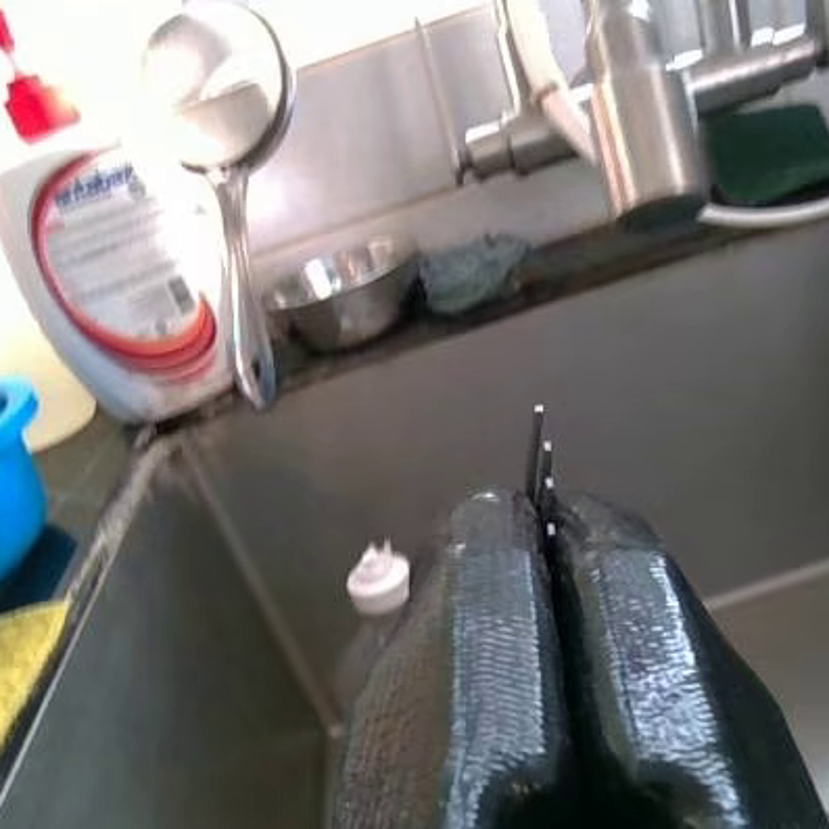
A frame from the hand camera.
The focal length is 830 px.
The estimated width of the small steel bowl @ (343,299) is 7.2 centimeters.
